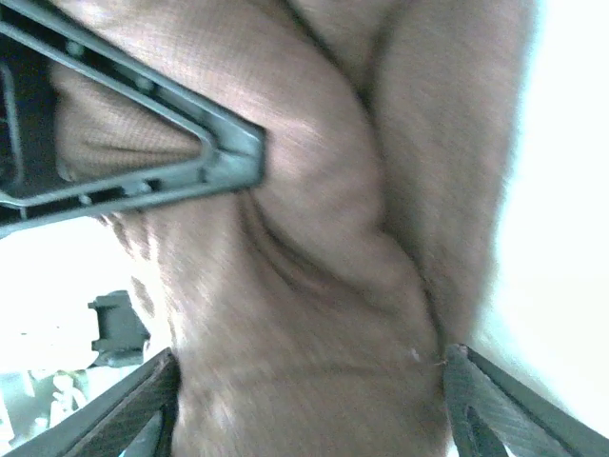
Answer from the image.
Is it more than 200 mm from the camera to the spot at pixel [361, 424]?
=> no
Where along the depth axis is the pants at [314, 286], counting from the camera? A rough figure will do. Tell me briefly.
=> Depth: 94 mm.
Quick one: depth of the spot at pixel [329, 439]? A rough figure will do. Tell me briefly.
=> I'd say 82 mm.
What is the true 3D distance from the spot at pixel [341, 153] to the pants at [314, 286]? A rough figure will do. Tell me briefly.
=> Just about 33 mm.
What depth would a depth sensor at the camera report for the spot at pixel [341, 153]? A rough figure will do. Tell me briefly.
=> It's 86 mm away.
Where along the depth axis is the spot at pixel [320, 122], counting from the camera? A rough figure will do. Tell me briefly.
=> It's 82 mm away.
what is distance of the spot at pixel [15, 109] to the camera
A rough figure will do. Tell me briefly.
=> About 94 mm.
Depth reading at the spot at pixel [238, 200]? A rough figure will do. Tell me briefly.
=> Roughly 90 mm from the viewpoint.
